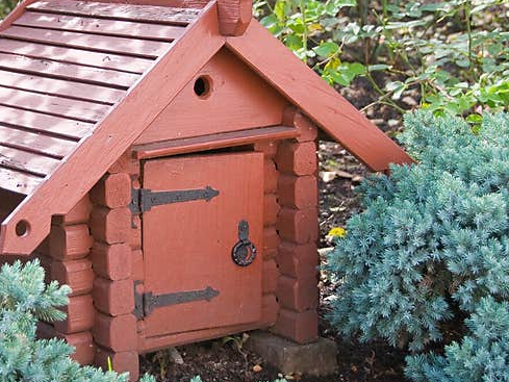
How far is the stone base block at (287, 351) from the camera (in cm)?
391.4
